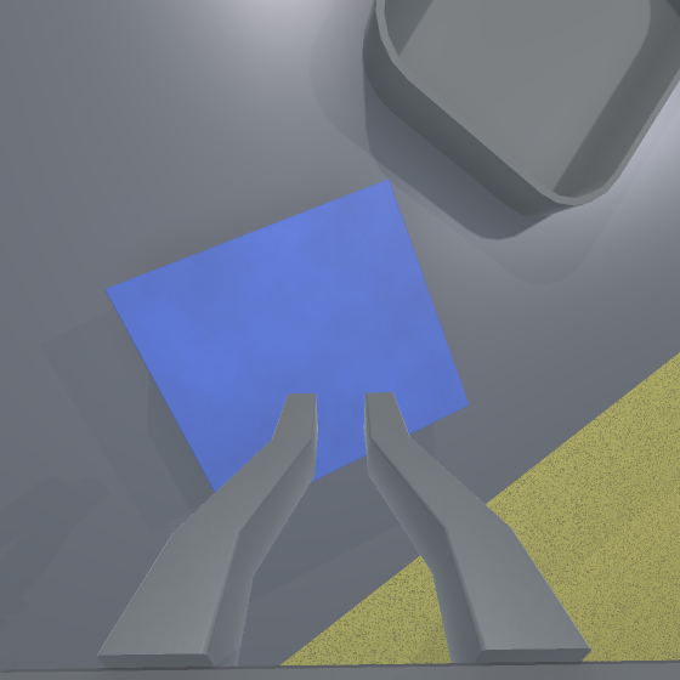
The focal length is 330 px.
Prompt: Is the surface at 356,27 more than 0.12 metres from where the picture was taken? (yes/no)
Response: yes

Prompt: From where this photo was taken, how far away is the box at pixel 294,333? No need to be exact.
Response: 0.19 metres

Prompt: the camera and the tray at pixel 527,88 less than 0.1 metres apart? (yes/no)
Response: no

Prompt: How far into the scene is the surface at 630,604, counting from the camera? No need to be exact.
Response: 1.22 metres

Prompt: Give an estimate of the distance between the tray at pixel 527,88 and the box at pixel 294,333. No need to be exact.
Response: 0.26 metres

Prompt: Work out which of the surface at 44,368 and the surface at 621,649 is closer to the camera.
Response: the surface at 44,368

